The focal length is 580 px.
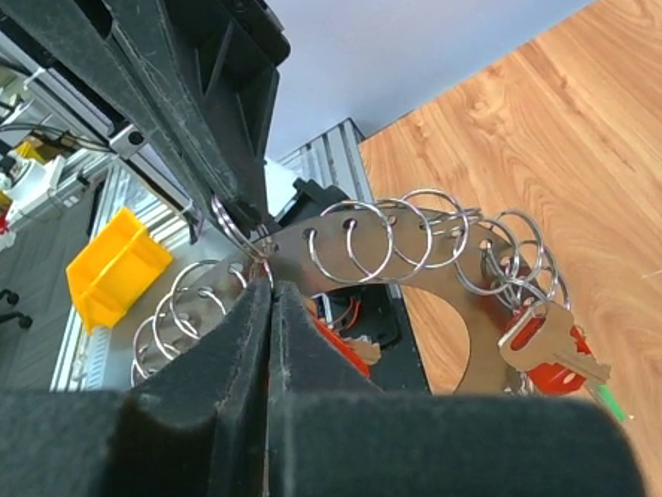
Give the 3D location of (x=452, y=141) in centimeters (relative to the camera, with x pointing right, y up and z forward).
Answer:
(15.0, 13.4, 72.3)

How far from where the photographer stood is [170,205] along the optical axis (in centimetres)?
91.5

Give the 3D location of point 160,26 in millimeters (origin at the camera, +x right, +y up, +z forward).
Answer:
(-46, 60, 151)

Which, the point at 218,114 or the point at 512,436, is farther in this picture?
the point at 218,114

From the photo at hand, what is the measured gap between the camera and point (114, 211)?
1.165 m

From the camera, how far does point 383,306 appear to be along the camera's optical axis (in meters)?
0.616

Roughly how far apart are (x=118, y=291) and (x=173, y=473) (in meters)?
0.886

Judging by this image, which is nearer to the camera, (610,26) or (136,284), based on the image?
(610,26)

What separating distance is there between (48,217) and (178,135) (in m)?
1.422

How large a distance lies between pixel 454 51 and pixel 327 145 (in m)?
0.224

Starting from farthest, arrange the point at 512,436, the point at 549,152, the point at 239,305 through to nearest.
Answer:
the point at 549,152
the point at 239,305
the point at 512,436

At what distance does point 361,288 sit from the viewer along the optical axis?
643 mm

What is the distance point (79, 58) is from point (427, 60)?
72.7 cm

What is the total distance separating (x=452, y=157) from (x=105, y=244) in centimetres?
57.5

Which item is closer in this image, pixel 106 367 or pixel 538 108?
pixel 538 108

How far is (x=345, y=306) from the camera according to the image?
2.114 feet

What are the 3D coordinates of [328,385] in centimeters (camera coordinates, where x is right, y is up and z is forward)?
(0.0, -1.9, 8.3)

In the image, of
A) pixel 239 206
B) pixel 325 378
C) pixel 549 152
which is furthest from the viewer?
pixel 549 152

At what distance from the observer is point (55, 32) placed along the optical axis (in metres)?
0.158

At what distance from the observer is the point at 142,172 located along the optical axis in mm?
870

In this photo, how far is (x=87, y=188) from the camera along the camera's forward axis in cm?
135.9

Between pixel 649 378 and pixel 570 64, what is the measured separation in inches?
15.55

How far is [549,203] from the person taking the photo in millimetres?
586
